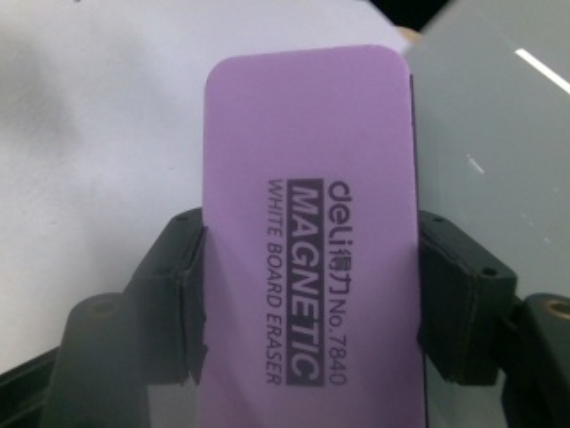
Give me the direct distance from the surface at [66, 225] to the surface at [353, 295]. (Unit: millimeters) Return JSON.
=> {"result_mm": 136}
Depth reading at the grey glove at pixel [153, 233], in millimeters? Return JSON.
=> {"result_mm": null}
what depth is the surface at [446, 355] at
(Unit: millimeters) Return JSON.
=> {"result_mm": 69}
